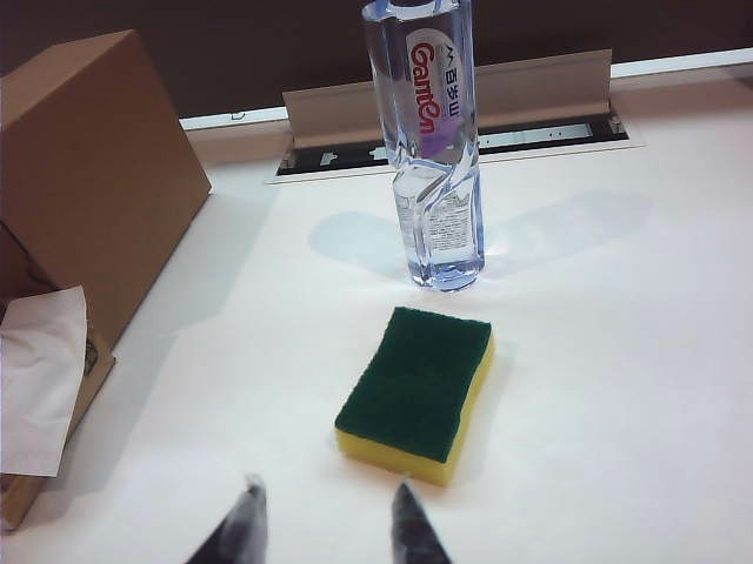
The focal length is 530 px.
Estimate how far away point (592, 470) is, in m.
0.293
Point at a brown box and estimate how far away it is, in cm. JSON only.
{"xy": [106, 185], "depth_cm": 42.8}
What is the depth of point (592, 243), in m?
0.427
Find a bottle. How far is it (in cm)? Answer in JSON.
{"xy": [419, 41], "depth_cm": 28.7}
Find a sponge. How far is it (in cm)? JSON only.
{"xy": [401, 422], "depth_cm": 30.4}
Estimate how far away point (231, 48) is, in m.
0.625
